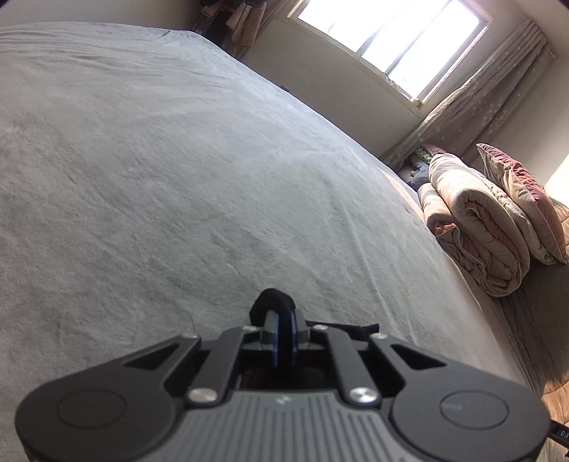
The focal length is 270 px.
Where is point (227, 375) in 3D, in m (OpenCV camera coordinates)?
(-0.015, 0.038, 0.065)

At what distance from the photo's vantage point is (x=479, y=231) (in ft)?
2.665

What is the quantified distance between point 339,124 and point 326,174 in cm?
189.1

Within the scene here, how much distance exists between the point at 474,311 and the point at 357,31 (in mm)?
2402

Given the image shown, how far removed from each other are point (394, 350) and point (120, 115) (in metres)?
0.386

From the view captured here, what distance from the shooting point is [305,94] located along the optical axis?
216.8 cm

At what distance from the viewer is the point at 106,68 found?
377 mm

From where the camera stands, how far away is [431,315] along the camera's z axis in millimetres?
413

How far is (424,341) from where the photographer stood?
0.341 m

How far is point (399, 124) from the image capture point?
210.7 centimetres

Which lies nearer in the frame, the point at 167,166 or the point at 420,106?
the point at 167,166

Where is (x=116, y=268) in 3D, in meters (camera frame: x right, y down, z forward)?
(-0.117, 0.024, 0.165)

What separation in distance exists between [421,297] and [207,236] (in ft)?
1.265

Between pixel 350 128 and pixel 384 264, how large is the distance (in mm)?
2069

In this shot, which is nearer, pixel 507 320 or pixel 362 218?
pixel 362 218

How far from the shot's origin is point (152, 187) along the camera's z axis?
9.53 inches

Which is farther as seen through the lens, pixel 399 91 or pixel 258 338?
pixel 399 91

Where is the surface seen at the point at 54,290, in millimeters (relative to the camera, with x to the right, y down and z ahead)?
(-143, 34, 123)

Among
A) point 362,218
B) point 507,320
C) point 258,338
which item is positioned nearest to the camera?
point 258,338

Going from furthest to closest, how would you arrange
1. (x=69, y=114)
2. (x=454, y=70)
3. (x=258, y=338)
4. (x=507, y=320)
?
(x=454, y=70)
(x=507, y=320)
(x=69, y=114)
(x=258, y=338)

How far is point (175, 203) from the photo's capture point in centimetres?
24.6

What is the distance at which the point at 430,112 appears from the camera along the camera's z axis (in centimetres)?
198.1

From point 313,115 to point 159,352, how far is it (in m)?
1.190
